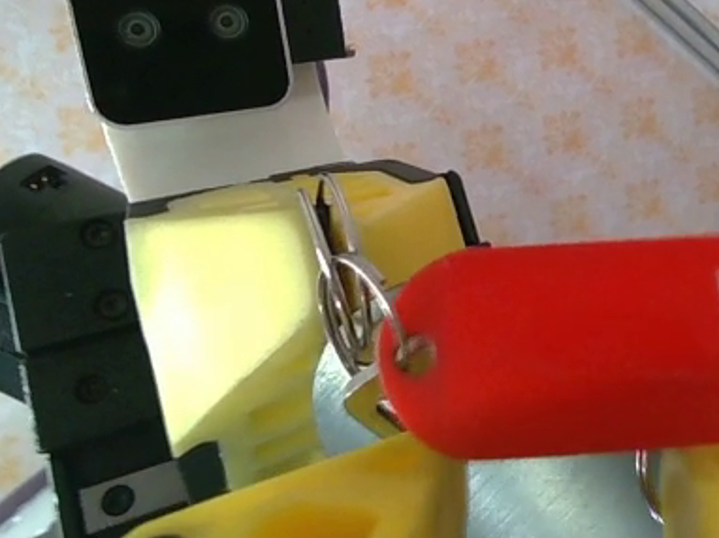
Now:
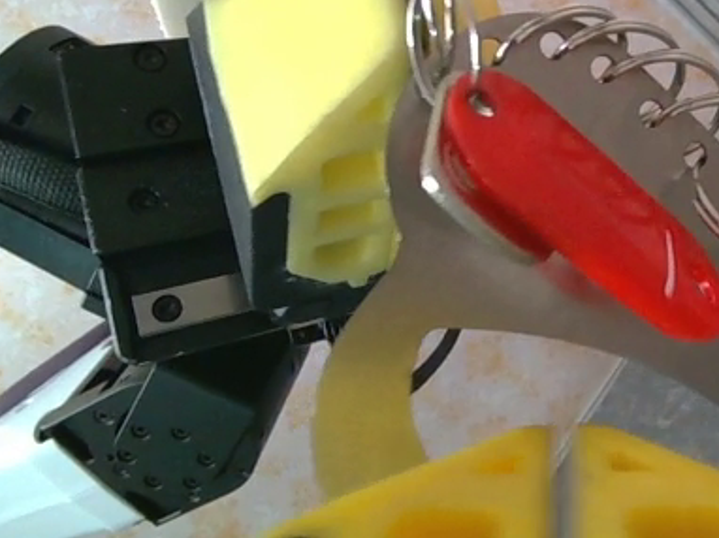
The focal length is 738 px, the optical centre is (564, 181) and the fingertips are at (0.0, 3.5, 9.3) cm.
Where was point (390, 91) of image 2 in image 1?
[313, 348]
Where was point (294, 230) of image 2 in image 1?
[230, 464]
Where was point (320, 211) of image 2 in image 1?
[256, 445]
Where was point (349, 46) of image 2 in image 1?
[264, 305]
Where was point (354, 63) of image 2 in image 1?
[270, 330]
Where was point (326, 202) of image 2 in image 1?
[261, 437]
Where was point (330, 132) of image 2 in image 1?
[250, 390]
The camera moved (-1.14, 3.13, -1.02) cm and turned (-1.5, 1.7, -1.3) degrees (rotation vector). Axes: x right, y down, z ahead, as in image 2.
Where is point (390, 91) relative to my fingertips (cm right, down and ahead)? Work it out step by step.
Same point in image 1: (313, 348)
Lens distortion: small
Corrected for the turn = (313, 348) rotated by (1.5, -1.7, 1.3) degrees = (286, 323)
Parallax in y = 323 − 91 = 232 px
Pixels from centre = 323 − 181 = 142 px
Depth = (focal length × move down − pixels from centre × move ahead) / parallax = (738 × 3.13 − 142 × (-1.02)) / 232 = (2309.94 − (-144.84)) / 232 = 2454.78 / 232 = 10.6 cm
Right of the camera = (x − centre x) × depth / focal length = (390 − 564) × 10.6 / 738 = -2.5 cm
Down from the camera = (y − centre y) × depth / focal length = (91 − 181) × 10.6 / 738 = -1.3 cm
Offset = (right, down, depth) − fingertips = (-2.5, -1.3, 10.6) − (0.0, 3.5, 9.3) = (-2.5, -4.8, 1.3) cm
Would the fingertips close on that exact spot? no
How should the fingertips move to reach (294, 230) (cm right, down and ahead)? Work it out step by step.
Same point in image 1: (230, 464)
Lens distortion: small
Corrected for the turn = (230, 464) rotated by (1.5, -1.7, 1.3) degrees = (200, 438)
Parallax in y = 438 − 230 = 208 px
Pixels from centre = 438 − 181 = 257 px
Depth = (focal length × move down − pixels from centre × move ahead) / parallax = (738 × 3.13 − 257 × (-1.02)) / 208 = (2309.94 − (-262.14)) / 208 = 2572.08 / 208 = 12.4 cm
Right of the camera = (x − centre x) × depth / focal length = (294 − 564) × 12.4 / 738 = -4.5 cm
Down from the camera = (y − centre y) × depth / focal length = (230 − 181) × 12.4 / 738 = 0.8 cm
Offset = (right, down, depth) − fingertips = (-4.5, 0.8, 12.4) − (0.0, 3.5, 9.3) = (-4.5, -2.7, 3.1) cm
Would the fingertips close on that exact spot? no
